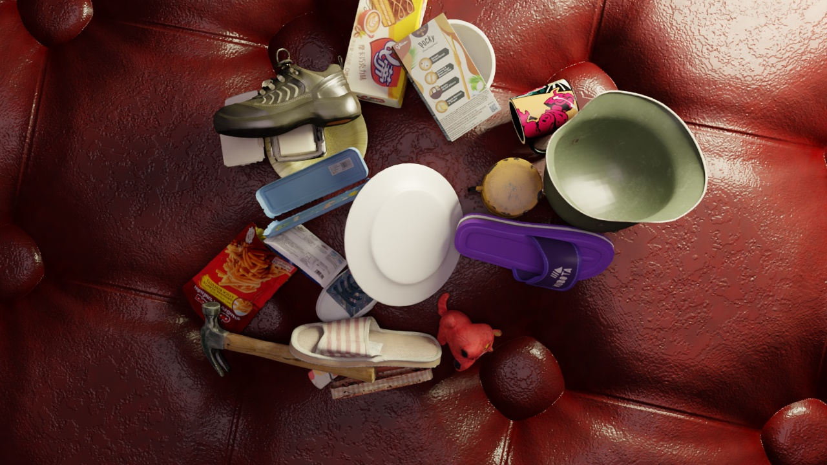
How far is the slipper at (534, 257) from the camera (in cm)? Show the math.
Edges: (454, 237), (607, 267)
True size parallel to the image plane ≈ 26.1 cm
Apparent size = sqrt((607 - 454)^2 + (267 - 237)^2) = 156 px
Focal length ≈ 590 px
Distance from the camera = focal length * true size / apparent size = 590 * 26.1 / 156 = 98.7 cm
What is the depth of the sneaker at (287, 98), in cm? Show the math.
Edges: (213, 124), (357, 97)
True size parallel to the image plane ≈ 23.7 cm
Apparent size = sqrt((357 - 213)^2 + (124 - 97)^2) = 147 px
Distance from the camera = focal length * true size / apparent size = 590 * 23.7 / 147 = 95.1 cm
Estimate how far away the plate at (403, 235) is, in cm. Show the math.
Edges: (403, 163), (403, 306)
True size parallel to the image plane ≈ 24.2 cm
Apparent size = 306 - 163 = 143 px
Distance from the camera = focal length * true size / apparent size = 590 * 24.2 / 143 = 99.8 cm
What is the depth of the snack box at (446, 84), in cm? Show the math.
Edges: (417, 29), (476, 126)
True size parallel to the image plane ≈ 19.4 cm
Apparent size = sqrt((476 - 417)^2 + (126 - 29)^2) = 114 px
Distance from the camera = focal length * true size / apparent size = 590 * 19.4 / 114 = 100.4 cm
